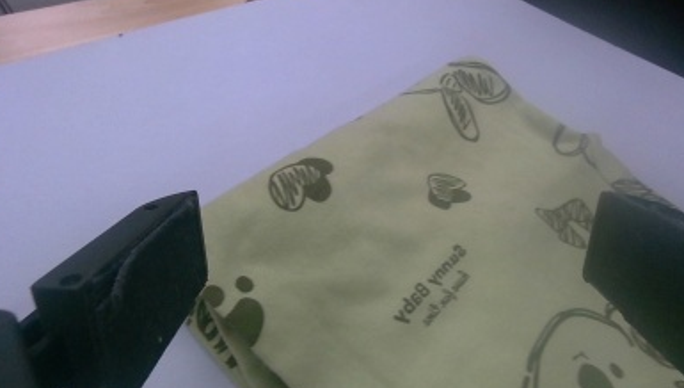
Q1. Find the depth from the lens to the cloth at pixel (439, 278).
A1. The depth is 17.3cm.

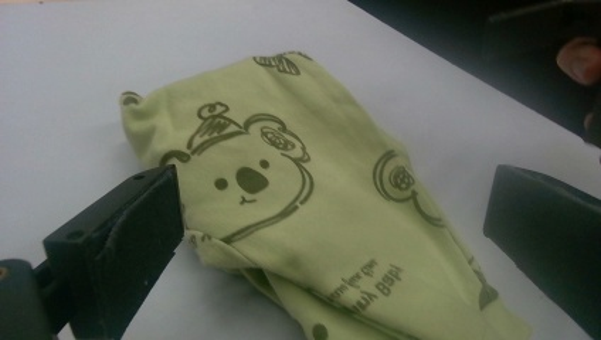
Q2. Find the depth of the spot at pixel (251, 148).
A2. The depth is 16.5cm.

